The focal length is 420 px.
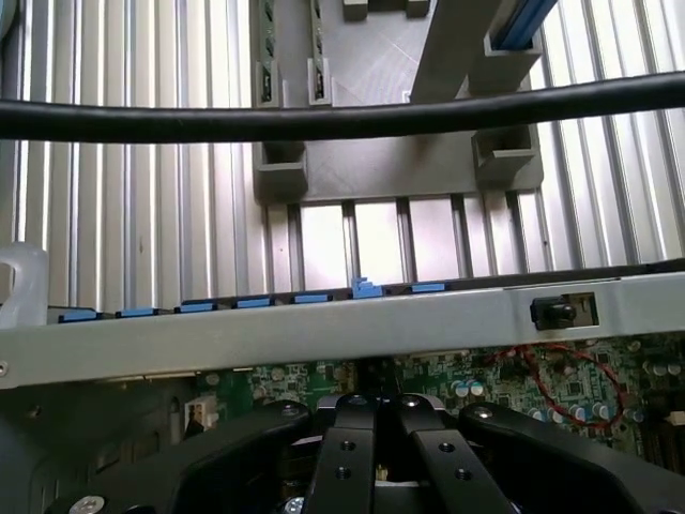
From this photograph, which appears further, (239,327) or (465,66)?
(465,66)

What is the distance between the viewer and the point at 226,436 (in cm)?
9.6

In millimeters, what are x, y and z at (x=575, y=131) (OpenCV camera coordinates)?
(175, -98, 314)

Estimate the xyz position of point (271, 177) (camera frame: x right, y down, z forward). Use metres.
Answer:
(-0.046, -0.055, 0.275)

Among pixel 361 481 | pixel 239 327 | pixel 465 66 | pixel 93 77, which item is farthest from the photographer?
pixel 93 77

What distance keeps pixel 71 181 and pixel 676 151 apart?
44.8 cm

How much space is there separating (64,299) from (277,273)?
149 millimetres

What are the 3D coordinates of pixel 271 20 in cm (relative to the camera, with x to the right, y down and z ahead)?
(-5.2, -17.9, 31.1)

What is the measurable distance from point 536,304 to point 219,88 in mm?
284

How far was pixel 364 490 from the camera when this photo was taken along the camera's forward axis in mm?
74

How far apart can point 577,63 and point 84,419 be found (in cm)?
39.0

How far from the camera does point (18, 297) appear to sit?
0.494 feet

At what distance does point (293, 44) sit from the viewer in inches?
12.35

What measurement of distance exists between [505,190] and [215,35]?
0.250 metres

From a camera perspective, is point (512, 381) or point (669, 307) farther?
point (512, 381)

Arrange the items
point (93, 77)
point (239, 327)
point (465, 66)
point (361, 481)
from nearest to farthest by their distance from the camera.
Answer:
1. point (361, 481)
2. point (239, 327)
3. point (465, 66)
4. point (93, 77)

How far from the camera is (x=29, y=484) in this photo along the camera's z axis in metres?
0.137

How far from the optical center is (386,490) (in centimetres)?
8.3

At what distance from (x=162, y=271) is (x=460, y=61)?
238 mm

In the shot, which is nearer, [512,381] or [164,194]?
[512,381]

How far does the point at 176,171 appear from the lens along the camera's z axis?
0.308m

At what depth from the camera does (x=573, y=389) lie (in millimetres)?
263

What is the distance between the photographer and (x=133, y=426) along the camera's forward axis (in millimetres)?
205
